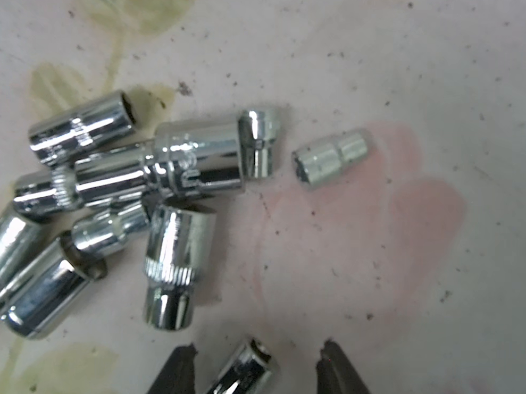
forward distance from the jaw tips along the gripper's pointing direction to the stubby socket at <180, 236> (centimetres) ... 0.9
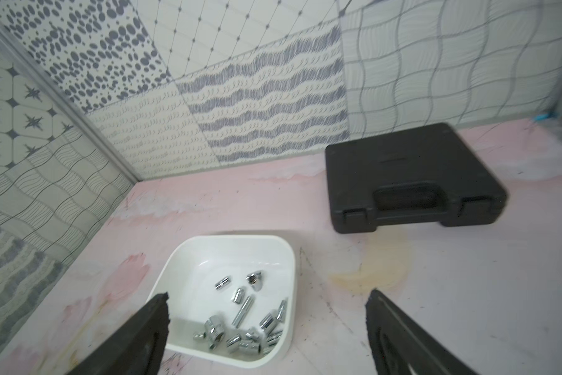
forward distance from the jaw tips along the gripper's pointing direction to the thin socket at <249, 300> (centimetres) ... 17.8
